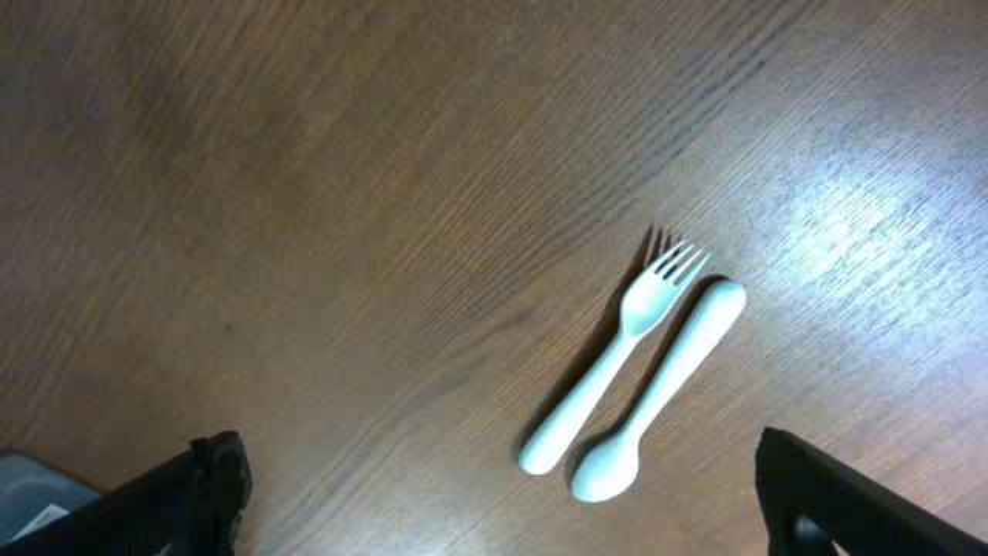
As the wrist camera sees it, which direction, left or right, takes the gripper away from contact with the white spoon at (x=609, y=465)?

left

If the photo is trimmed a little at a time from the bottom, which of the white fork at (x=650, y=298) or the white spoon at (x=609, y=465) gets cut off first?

the white spoon

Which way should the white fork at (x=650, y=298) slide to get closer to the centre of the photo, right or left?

left

